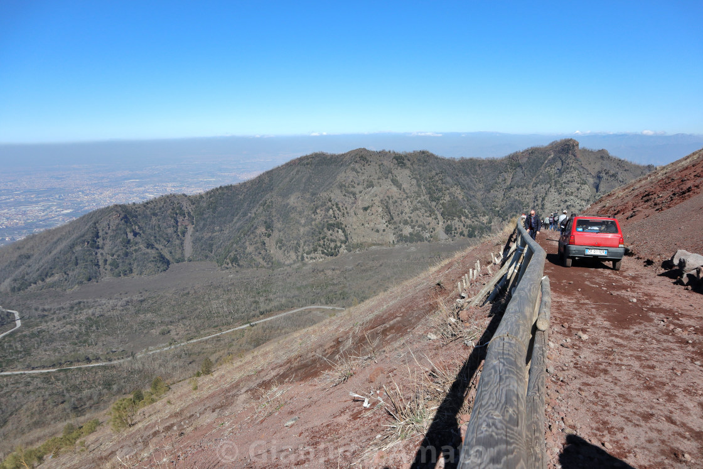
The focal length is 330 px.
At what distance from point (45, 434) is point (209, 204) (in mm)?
61185

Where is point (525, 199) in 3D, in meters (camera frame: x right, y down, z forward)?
(32.86, -6.51, 61.97)

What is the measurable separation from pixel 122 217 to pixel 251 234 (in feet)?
105

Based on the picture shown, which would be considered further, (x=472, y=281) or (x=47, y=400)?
(x=47, y=400)

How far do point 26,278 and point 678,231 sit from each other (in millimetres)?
87817

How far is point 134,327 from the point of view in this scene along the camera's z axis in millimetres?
40031

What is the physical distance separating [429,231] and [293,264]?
24284mm

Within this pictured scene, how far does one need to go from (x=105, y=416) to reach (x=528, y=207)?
63.8m

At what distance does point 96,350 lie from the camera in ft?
116

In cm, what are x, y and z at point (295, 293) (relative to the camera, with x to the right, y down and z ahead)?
(-747, 793, 4416)

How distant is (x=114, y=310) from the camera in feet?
146

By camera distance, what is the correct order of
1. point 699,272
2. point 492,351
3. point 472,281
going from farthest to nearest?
1. point 472,281
2. point 699,272
3. point 492,351

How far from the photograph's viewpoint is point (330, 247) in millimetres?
55219

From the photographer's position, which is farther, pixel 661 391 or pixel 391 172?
pixel 391 172

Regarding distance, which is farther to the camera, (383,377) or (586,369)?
(383,377)

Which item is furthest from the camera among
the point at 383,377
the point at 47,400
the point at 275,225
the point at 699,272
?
the point at 275,225

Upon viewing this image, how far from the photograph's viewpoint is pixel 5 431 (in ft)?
75.3

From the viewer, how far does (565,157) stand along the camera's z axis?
63.0m

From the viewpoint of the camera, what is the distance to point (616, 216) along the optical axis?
16188mm

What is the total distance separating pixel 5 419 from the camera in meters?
24.2

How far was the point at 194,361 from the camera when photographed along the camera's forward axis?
30.3 m

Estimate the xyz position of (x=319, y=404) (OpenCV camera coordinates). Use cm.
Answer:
(-47, 254, 491)

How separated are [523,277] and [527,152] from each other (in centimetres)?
7814
